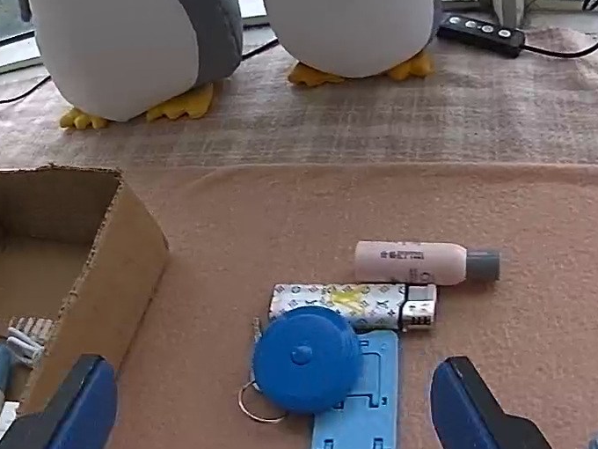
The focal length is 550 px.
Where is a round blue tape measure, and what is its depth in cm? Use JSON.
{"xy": [305, 363], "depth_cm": 23.4}
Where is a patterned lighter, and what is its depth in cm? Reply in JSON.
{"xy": [353, 305], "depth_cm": 25.6}
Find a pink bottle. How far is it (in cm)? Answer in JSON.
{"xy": [424, 263], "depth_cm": 25.1}
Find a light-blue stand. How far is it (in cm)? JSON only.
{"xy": [358, 420], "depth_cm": 22.3}
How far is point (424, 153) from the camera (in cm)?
32.1
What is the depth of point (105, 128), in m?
0.448
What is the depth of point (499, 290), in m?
0.247
